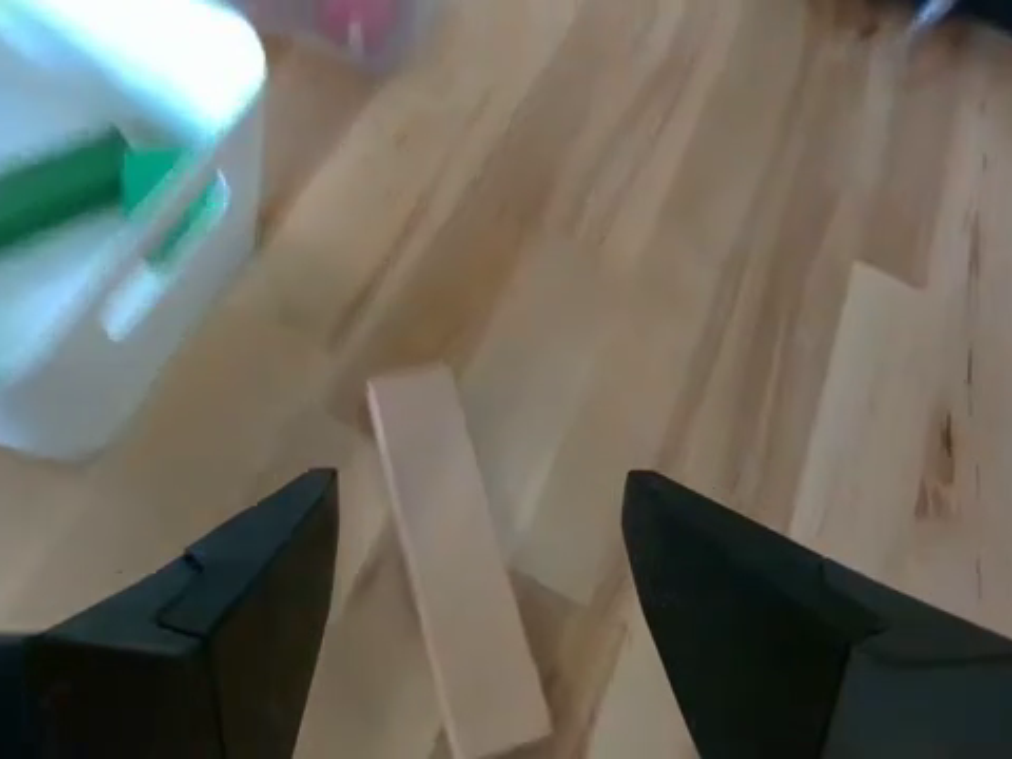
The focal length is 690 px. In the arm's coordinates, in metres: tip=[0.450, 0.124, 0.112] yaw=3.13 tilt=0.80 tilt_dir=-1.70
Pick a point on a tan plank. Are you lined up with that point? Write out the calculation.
Tan plank: at (452, 559)
Where the gripper would land if lowered straight down: (420, 605)
Gap right in the image ≈ 0.010 m
Gap up in the image ≈ 0.014 m
Image right, in the arm's axes = (cos(yaw), sin(yaw)) = (cos(3.13), sin(3.13)) = (-1.000, 0.012)
Image up, in the arm's axes = (-sin(yaw), cos(yaw)) = (-0.012, -1.000)
Move = gap right × image right + gap up × image up = 0.010 × (-1.000, 0.012) + 0.014 × (-0.012, -1.000) = (-0.010, -0.014) m
Goal = tip + move = (0.450, 0.124) + (-0.010, -0.014) = (0.440, 0.110) m
Distance to move = √((-0.010)² + (-0.014)²) = 0.017 m
Lined up (within 0.02 m)? 0.017 < 0.02, so yes
